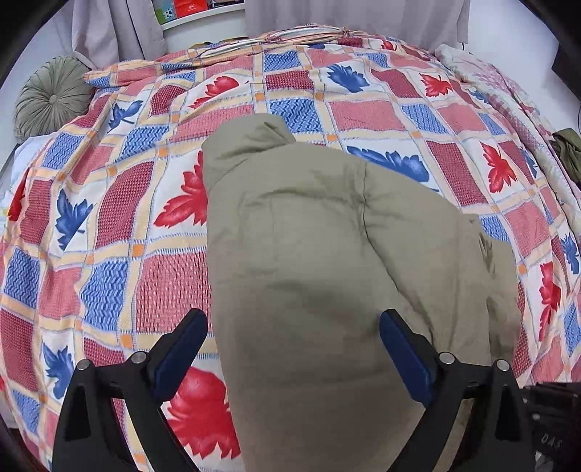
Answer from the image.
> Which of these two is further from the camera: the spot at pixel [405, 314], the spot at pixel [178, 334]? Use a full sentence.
Depth comparison of the spot at pixel [405, 314] and the spot at pixel [178, 334]: the farther is the spot at pixel [405, 314].
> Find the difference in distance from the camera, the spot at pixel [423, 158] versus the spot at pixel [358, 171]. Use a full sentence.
How much farther the spot at pixel [423, 158] is than the spot at pixel [358, 171] from the camera: 17.3 centimeters.
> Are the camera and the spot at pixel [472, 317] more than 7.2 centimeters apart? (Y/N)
Y
